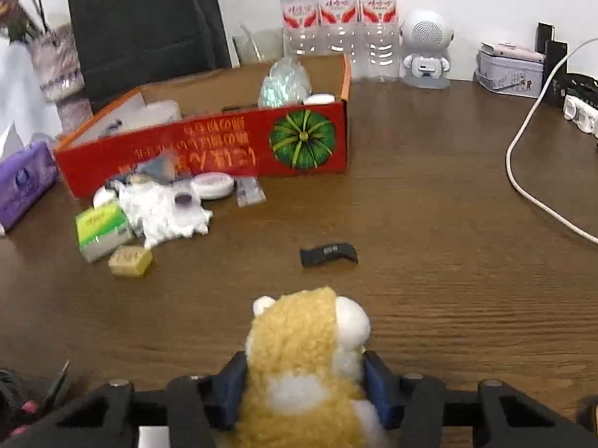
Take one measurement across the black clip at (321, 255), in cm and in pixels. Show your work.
Real span ~ 3.9 cm
Edge pixels: (299, 257), (356, 252)
Span in pixels = sqrt((356 - 299)**2 + (257 - 252)**2) = 57 px
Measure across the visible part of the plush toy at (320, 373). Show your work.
Real span ~ 3.9 cm
Edge pixels: (247, 373), (363, 373)
Span in pixels = 363 - 247 = 116 px
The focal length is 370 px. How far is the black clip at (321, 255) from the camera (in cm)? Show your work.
Depth = focal length * real span / span in pixels = 370 * 3.9 / 57 = 25.3 cm
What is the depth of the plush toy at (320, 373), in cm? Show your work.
Depth = focal length * real span / span in pixels = 370 * 3.9 / 116 = 12.4 cm
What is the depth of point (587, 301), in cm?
18.9
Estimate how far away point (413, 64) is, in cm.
51.1
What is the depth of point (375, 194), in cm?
29.7
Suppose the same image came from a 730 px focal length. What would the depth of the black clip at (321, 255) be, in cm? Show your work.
Depth = focal length * real span / span in pixels = 730 * 3.9 / 57 = 49.9 cm
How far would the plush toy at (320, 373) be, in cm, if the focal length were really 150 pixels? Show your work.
Depth = focal length * real span / span in pixels = 150 * 3.9 / 116 = 5.0 cm
